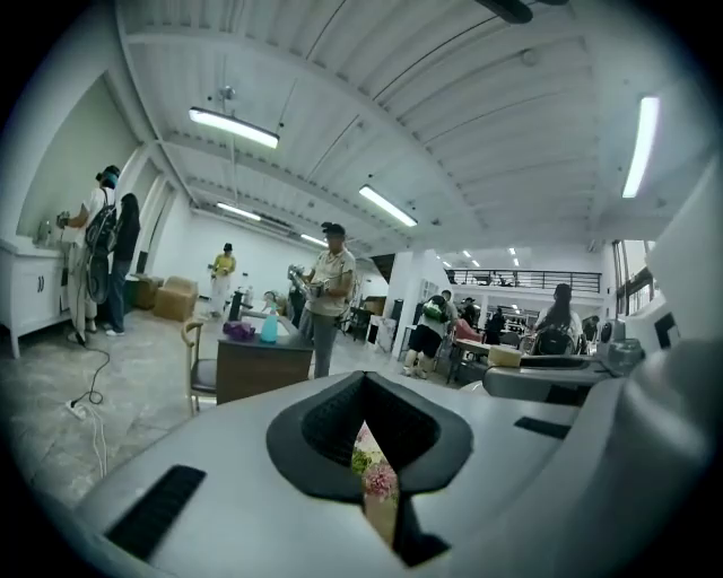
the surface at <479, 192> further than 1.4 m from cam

yes

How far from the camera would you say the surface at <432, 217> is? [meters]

3.01

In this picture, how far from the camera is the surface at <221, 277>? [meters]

2.94

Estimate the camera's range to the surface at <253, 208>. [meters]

3.48

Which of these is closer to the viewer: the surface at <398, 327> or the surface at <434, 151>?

surface at <434, 151>

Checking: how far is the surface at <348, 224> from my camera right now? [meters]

4.10

